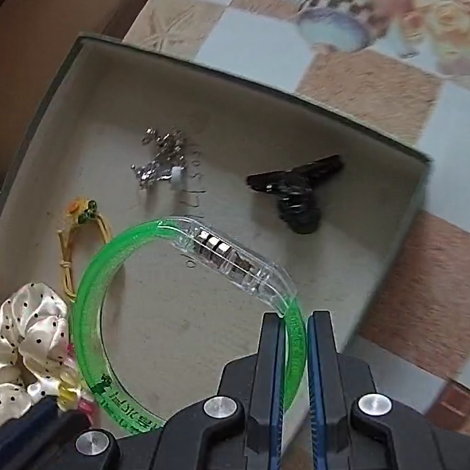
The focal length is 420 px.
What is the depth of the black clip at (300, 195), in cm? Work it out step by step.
True size ~ 3.0 cm
Endpoints: (294, 168), (309, 233)
Size in the image = sqrt((309 - 294)**2 + (233 - 168)**2) = 67 px
Distance from the camera = focal length * true size / size in the image = 420 * 3.0 / 67 = 18.8 cm
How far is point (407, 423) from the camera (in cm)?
7.3
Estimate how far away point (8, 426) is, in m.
0.13
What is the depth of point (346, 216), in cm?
18.8
